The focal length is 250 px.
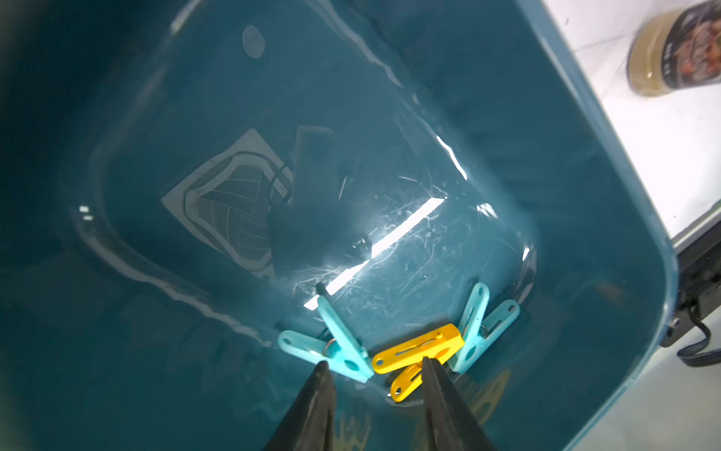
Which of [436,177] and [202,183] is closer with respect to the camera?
[202,183]

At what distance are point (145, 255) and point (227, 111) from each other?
0.070 meters

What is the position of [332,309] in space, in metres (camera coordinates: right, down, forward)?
(-0.022, 0.043, 0.140)

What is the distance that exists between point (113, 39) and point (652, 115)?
26.7cm

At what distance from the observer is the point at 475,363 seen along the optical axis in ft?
0.556

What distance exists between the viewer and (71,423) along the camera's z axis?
9.1 cm

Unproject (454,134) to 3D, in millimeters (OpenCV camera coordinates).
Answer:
(40, -42, 123)

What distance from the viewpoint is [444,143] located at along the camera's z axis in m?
0.125

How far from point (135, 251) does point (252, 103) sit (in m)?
0.079

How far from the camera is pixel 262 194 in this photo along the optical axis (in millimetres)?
114

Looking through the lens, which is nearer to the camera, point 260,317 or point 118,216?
point 118,216

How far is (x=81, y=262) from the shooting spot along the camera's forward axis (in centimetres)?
10.1

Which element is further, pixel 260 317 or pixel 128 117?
pixel 260 317

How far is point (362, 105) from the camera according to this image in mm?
111

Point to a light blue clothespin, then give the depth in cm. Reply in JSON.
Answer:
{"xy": [343, 346], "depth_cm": 14.3}

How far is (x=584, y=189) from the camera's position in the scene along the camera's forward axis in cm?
9.5

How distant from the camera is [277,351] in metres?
0.140

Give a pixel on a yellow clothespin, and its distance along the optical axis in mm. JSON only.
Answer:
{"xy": [418, 347], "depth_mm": 160}

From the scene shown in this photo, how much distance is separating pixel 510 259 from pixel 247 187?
153 mm
